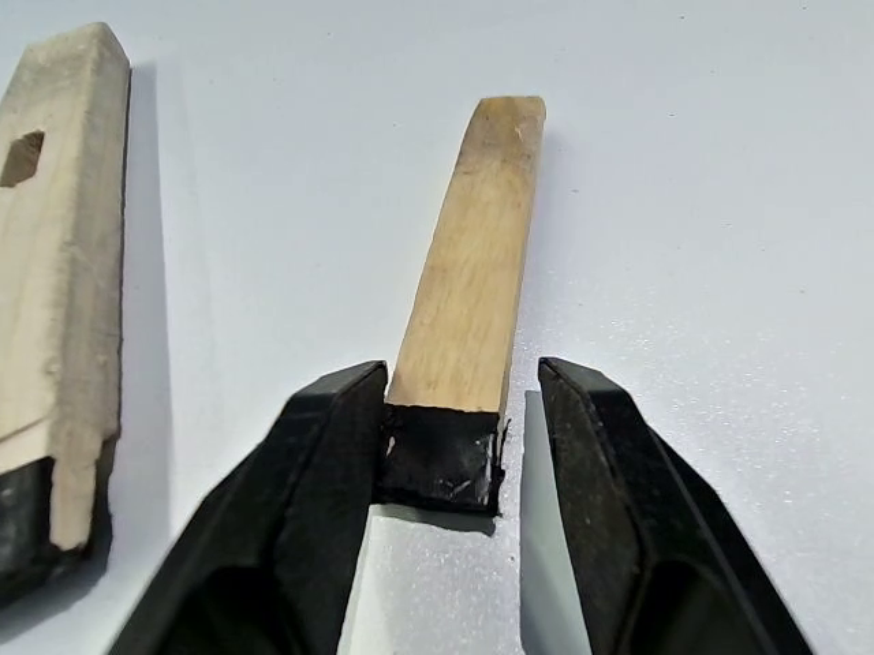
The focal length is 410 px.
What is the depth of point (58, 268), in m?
0.116
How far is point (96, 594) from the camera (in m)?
0.094
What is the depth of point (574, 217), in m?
0.140
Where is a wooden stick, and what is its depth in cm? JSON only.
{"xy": [454, 360], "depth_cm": 10.0}
